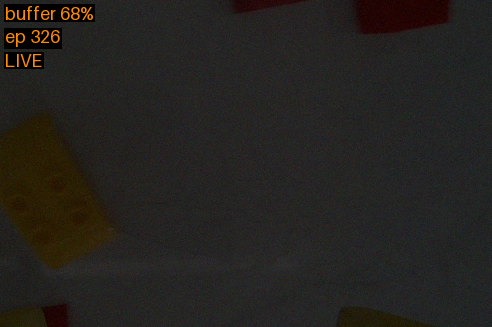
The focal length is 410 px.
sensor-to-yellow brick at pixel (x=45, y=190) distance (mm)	157
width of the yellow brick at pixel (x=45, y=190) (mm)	31
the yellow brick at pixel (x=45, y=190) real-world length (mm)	60
